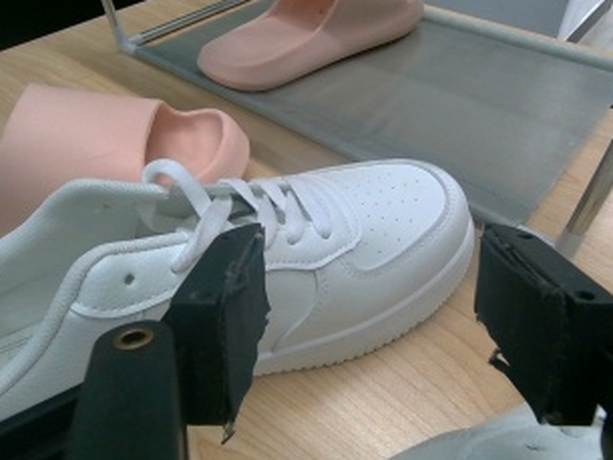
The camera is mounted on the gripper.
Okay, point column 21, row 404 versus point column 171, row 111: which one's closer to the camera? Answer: point column 21, row 404
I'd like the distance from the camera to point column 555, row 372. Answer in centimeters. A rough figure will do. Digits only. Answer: 7
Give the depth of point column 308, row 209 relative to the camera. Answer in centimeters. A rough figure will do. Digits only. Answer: 19
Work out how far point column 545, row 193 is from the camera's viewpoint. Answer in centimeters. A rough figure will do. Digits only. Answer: 29
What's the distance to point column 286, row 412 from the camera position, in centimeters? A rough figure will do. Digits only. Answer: 21
